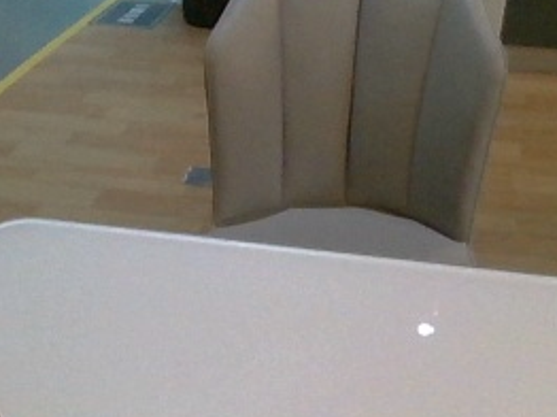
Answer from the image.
Operator: Give me the depth of the surface at x=373, y=181. Roughly is fine.
Robot: about 1.5 m
Operator: Can you tell me whether the surface at x=132, y=296 or the surface at x=241, y=139 is closer to the camera?
Robot: the surface at x=132, y=296
Operator: what's the real distance the surface at x=500, y=396 to the surface at x=241, y=139
Roughly is fine.
Robot: about 0.9 m
